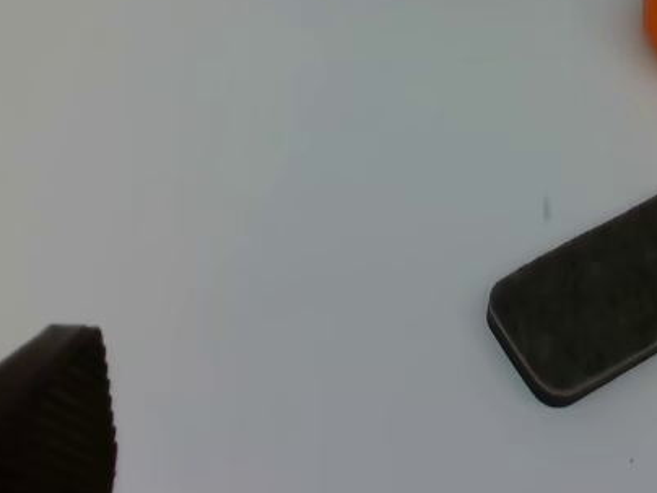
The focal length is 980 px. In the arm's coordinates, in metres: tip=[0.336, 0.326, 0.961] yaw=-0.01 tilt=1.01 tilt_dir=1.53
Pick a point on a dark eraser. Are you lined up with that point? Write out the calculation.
Dark eraser: at (635, 287)
Spot straight below the gripper: below the image
Gap right in the image ≈ 0.096 m
Gap up in the image ≈ 0.114 m
Image right, in the arm's axes = (cos(yaw), sin(yaw)) = (cos(-0.01), sin(-0.01)) = (1.000, -0.010)
Image up, in the arm's axes = (-sin(yaw), cos(yaw)) = (0.010, 1.000)
Move = gap right * image right + gap up * image up = 0.096 * (1.000, -0.010) + 0.114 * (0.010, 1.000) = (0.097, 0.113) m
New position = tip + move = (0.336, 0.326) + (0.097, 0.113) = (0.433, 0.439) m
Length of the move = sqrt(0.097^2 + 0.113^2) = 0.149 m
Lined up (within 0.02 m)? 0.149 >= 0.02, so no
